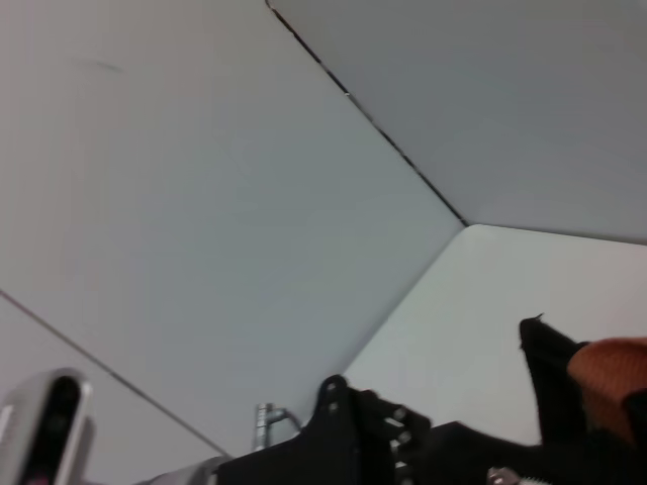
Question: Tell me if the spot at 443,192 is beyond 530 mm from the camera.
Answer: Yes

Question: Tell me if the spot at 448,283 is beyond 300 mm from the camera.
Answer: Yes

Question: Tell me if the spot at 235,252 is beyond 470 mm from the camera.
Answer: Yes

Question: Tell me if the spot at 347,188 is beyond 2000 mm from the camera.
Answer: No

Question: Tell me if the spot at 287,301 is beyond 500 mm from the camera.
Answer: Yes

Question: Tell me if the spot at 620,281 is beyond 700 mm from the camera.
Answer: No

